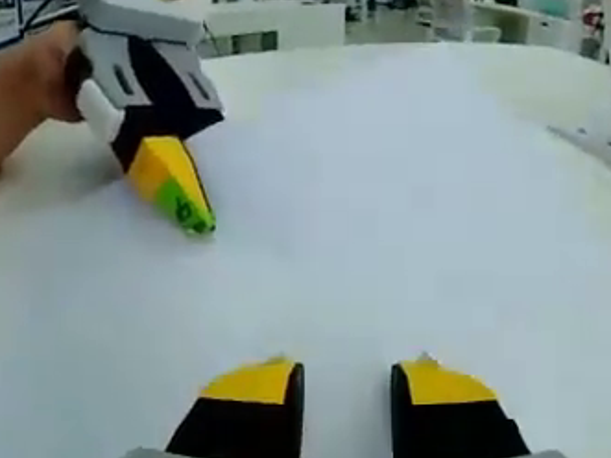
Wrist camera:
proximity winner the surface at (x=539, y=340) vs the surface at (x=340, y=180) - the surface at (x=539, y=340)
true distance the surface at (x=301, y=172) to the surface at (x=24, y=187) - 227 mm
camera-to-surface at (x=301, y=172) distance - 250 mm
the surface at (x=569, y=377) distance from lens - 112 mm
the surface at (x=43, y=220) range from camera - 215 mm
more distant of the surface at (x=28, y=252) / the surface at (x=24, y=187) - the surface at (x=24, y=187)
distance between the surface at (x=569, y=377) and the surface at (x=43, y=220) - 293 mm
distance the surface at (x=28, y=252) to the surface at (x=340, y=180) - 200 mm
